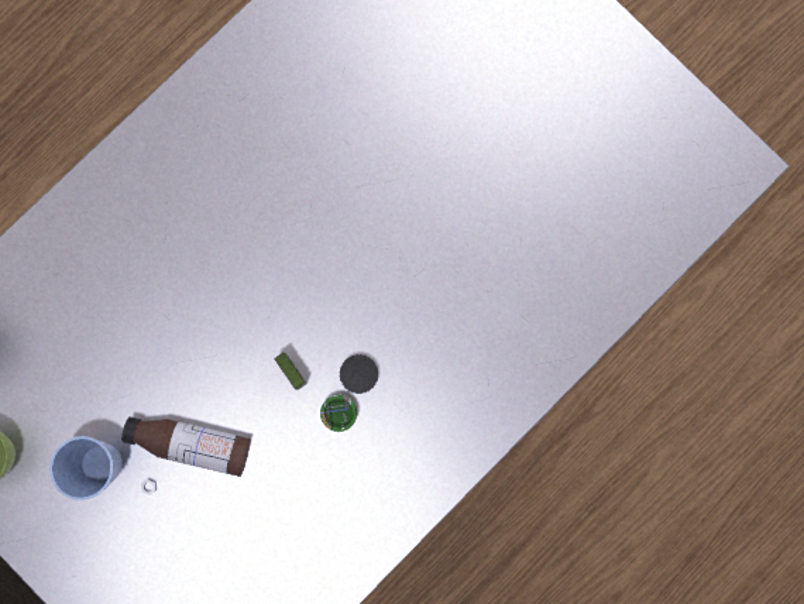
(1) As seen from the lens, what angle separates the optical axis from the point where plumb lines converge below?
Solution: 7°
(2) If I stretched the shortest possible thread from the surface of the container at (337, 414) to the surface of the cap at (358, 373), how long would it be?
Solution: 0.6 cm
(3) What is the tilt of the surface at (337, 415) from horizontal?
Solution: 1°
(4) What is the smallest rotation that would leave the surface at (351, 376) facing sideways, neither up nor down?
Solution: 90°
